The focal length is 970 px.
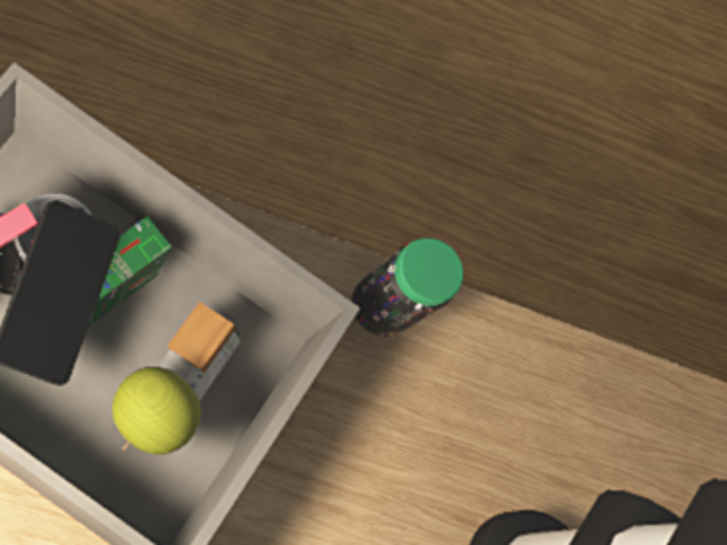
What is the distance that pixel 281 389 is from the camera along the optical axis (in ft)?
3.119

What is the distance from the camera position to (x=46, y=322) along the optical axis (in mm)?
831

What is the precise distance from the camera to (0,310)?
0.922m

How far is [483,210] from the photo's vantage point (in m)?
1.922

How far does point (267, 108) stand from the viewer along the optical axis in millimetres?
1831

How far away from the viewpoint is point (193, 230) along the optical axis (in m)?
0.952

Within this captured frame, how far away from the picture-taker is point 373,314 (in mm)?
1016

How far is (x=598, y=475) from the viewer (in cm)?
110.0
